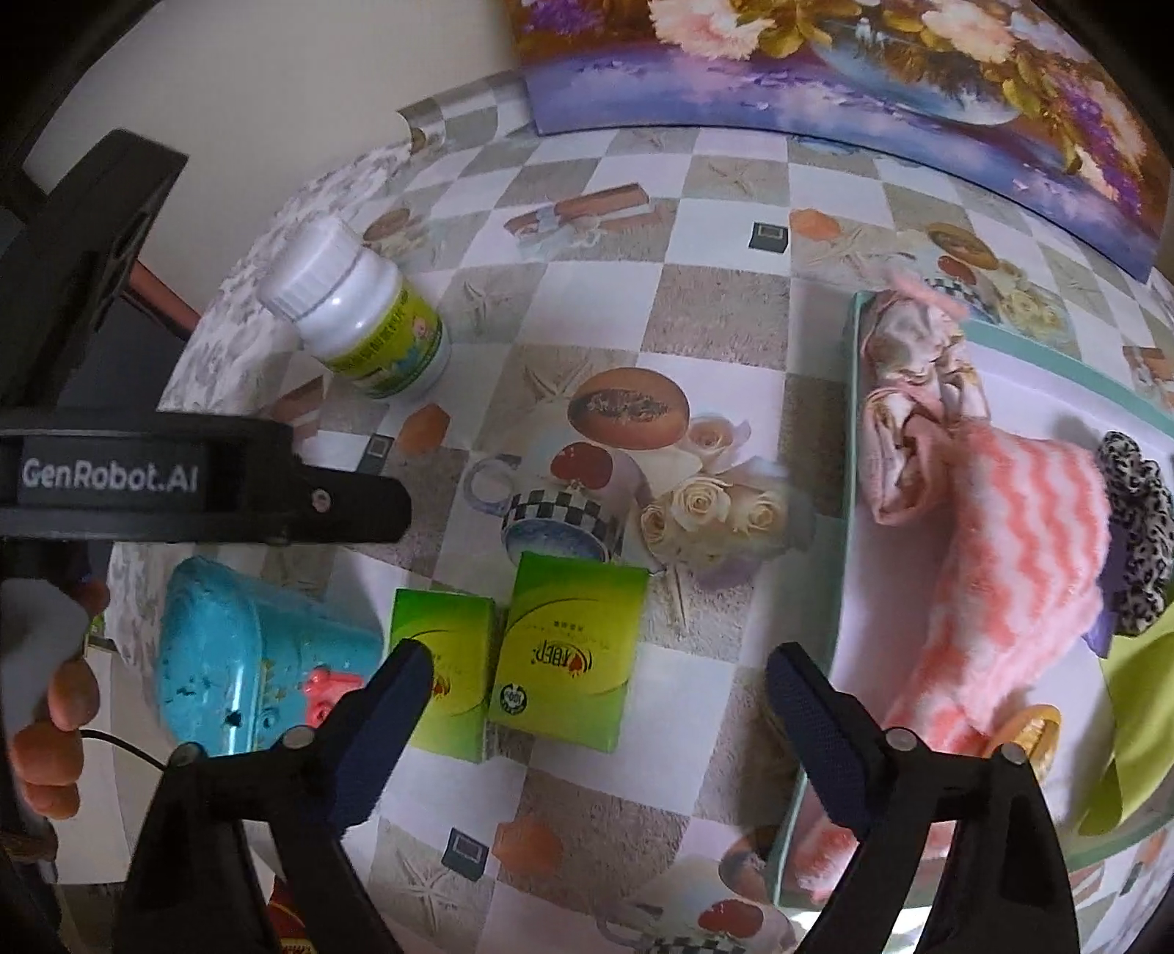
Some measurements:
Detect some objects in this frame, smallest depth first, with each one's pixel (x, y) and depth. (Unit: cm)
green box: [565, 663]; 14.2 cm
white pill bottle: [350, 306]; 15.5 cm
green box: [457, 630]; 15.6 cm

